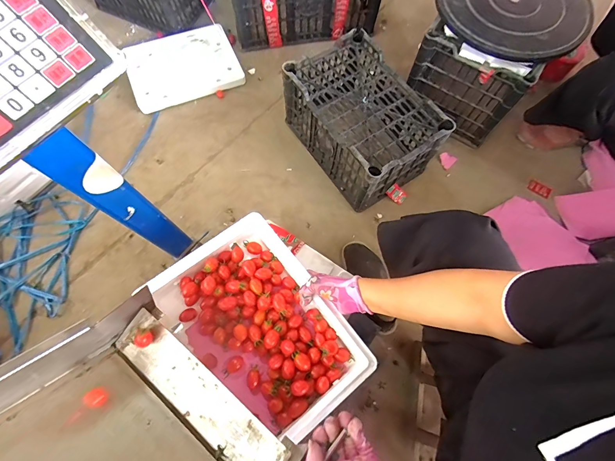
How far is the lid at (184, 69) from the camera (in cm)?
103.8
